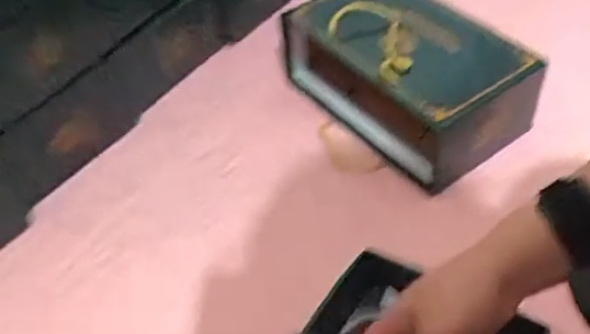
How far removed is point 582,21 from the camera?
87.9 centimetres

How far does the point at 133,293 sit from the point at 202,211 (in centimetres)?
11.1

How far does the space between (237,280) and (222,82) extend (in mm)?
305

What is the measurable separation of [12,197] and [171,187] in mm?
160

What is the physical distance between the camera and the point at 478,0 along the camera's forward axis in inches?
44.34

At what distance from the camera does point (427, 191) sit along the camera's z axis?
676 millimetres

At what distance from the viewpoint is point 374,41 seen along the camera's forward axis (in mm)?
747

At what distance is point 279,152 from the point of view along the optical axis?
740mm

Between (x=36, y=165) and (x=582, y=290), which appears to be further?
(x=36, y=165)

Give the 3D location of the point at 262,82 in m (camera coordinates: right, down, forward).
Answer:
(-0.042, -0.110, 0.827)

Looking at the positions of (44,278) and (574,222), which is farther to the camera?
(44,278)

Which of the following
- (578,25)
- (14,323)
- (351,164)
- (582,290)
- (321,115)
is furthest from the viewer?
(578,25)

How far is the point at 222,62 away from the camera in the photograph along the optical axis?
0.847 meters

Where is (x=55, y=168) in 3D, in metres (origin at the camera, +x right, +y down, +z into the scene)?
(-0.263, 0.002, 0.719)

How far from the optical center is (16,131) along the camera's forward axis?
658 millimetres

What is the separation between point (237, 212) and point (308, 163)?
99 mm

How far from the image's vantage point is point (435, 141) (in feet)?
2.125

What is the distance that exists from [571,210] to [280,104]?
480mm

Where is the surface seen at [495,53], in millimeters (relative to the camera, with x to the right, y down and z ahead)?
(225, -128, 684)

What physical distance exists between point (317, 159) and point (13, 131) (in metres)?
0.314

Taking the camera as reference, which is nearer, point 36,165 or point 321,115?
point 36,165

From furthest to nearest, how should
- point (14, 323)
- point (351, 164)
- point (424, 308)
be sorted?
1. point (351, 164)
2. point (14, 323)
3. point (424, 308)

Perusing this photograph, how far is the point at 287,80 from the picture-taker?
0.830 metres
